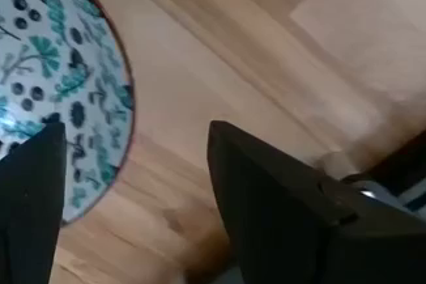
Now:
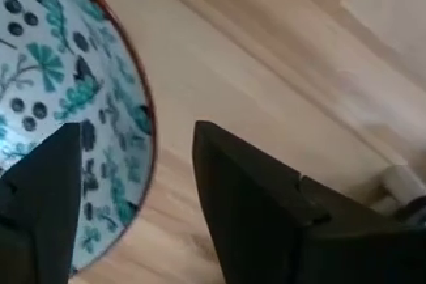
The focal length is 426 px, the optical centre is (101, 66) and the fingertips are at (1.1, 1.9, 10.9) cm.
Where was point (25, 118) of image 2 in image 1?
[24, 100]
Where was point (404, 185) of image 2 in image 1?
[338, 166]
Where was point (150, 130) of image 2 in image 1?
[131, 105]
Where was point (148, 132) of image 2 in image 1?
[130, 107]
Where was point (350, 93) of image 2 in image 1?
[297, 90]
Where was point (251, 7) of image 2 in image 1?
[217, 14]
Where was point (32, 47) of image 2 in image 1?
[33, 39]
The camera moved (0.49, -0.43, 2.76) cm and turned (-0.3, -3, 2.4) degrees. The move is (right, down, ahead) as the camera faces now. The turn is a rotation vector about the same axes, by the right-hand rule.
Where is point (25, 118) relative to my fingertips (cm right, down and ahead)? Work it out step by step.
In image 1: (24, 100)
Lens distortion: small
Without the rotation = (24, 100) rotated by (0.3, 3, -2.4) degrees = (48, 100)
Parallax in x = 48 − 25 = 23 px
Pixels from centre = 48 − 101 = -53 px
Depth = (focal length × move right − pixels from centre × move ahead) ÷ parallax = (426 × 0.49 − (-53) × 2.76) ÷ 23 = (208.74 − (-146.28)) ÷ 23 = 355.02 ÷ 23 = 15.4 cm
Right of the camera = (x − centre x) × depth ÷ focal length = (25 − 101) × 15.4 ÷ 426 = -2.7 cm
Down from the camera = (y − centre y) × depth ÷ focal length = (118 − 66) × 15.4 ÷ 426 = 1.9 cm
From the fingertips = (right, down, depth) − fingertips = (-2.7, 1.9, 15.4) − (1.1, 1.9, 10.9) = (-3.8, 0.0, 4.5) cm
Would closing now pinch that exact spot? no
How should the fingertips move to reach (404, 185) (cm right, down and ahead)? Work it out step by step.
In image 1: (338, 166)
Lens distortion: small
Without the rotation = (338, 166) rotated by (0.3, 3, -2.4) degrees = (372, 156)
Parallax in x = 372 − 404 = -32 px
Pixels from centre = 372 − 101 = 271 px
Depth = (focal length × move right − pixels from centre × move ahead) ÷ parallax = (426 × 0.49 − 271 × 2.76) ÷ (-32) = (208.74 − 747.96) ÷ (-32) = -539.22 ÷ (-32) = 16.9 cm
Right of the camera ≈ 12.2 cm
Down from the camera ≈ 4.7 cm
From the fingertips = (right, down, depth) − fingertips = (12.2, 4.7, 16.9) − (1.1, 1.9, 10.9) = (11.1, 2.8, 6.0) cm
Would closing now pinch that exact spot? no
